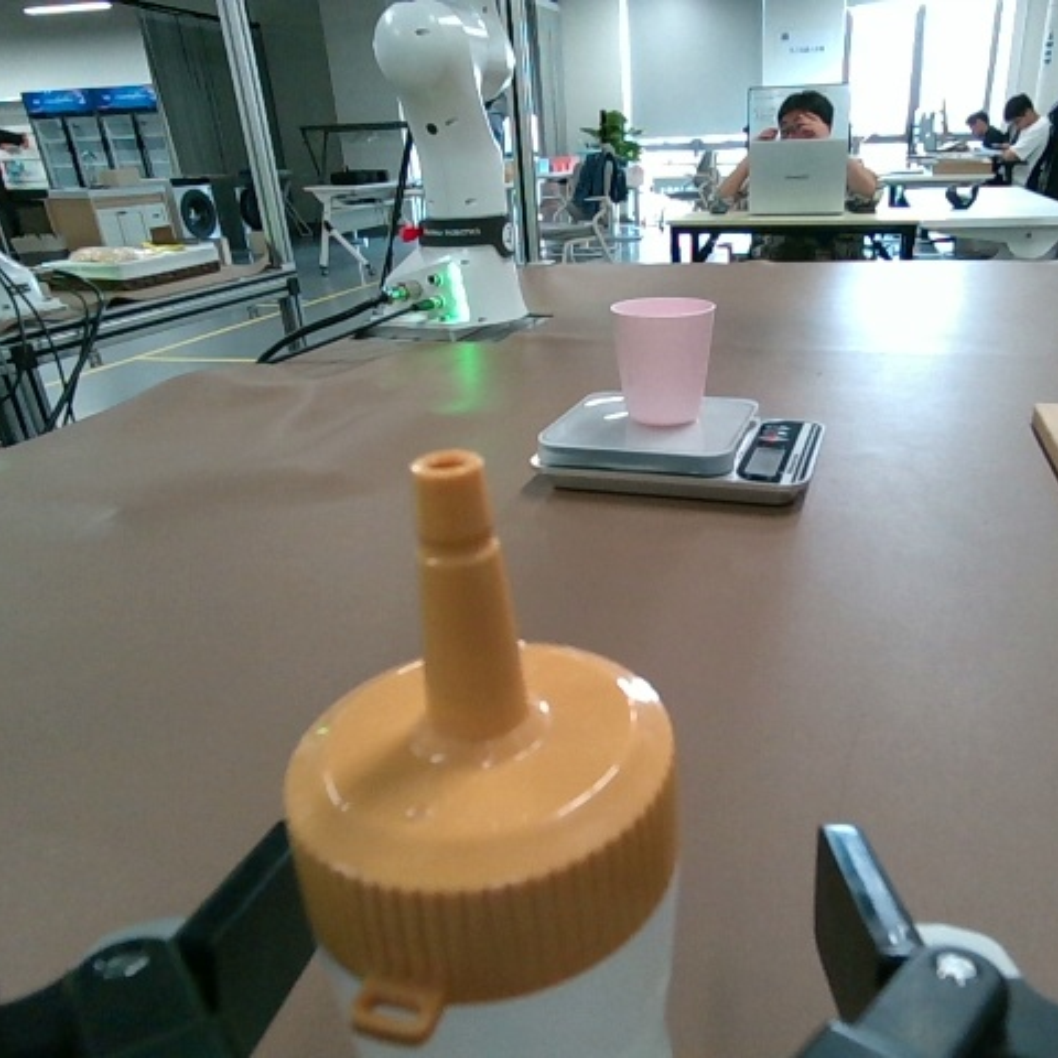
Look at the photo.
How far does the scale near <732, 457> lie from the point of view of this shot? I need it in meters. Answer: 0.597 m.
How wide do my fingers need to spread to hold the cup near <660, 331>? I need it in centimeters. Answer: 6.5 cm.
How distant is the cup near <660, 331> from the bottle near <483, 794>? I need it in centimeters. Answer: 52.2 cm.
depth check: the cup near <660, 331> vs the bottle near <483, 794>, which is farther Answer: The cup.
